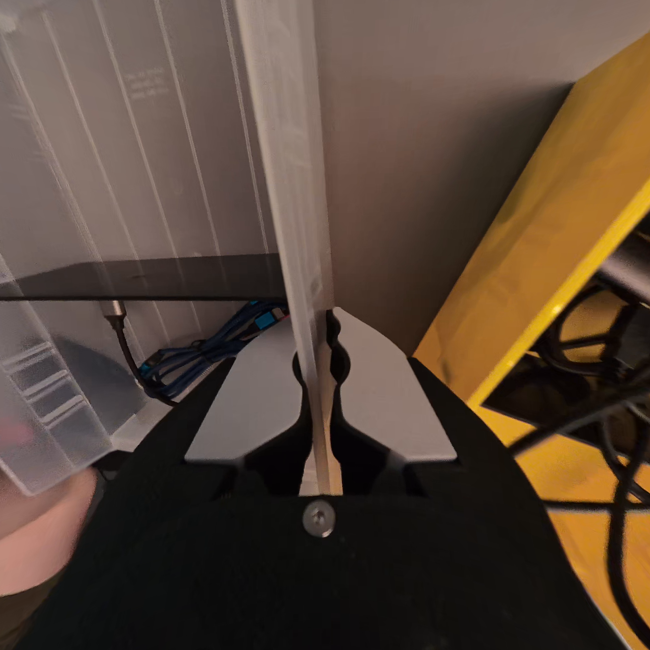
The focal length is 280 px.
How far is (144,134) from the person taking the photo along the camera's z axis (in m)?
0.17

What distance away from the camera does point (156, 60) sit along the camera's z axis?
0.489 feet

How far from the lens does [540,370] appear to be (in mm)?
167

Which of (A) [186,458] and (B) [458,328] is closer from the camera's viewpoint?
(A) [186,458]

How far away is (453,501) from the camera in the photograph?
0.185 feet

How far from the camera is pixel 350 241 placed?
0.18 meters

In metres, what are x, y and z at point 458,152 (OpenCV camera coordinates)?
(0.072, -0.093, 0.150)

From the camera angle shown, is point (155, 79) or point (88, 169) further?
point (88, 169)

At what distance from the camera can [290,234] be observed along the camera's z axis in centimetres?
7.5

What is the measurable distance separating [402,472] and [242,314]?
0.484 ft

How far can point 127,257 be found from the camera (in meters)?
0.20

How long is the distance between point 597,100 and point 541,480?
279 millimetres

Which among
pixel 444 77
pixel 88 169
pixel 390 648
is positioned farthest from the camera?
pixel 88 169

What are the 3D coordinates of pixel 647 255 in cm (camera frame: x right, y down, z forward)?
(14.9, -3.2, 12.8)

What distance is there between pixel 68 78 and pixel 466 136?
22.7cm

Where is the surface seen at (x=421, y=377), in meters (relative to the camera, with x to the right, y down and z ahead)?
(0.030, 0.016, 0.087)

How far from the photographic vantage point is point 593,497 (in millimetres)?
234

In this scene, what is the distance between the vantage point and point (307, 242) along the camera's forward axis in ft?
0.30

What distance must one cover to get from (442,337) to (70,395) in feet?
0.84

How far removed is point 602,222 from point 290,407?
0.319 ft

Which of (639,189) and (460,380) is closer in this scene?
(639,189)

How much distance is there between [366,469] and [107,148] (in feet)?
0.76

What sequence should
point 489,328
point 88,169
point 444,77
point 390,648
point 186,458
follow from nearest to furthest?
1. point 390,648
2. point 186,458
3. point 489,328
4. point 444,77
5. point 88,169
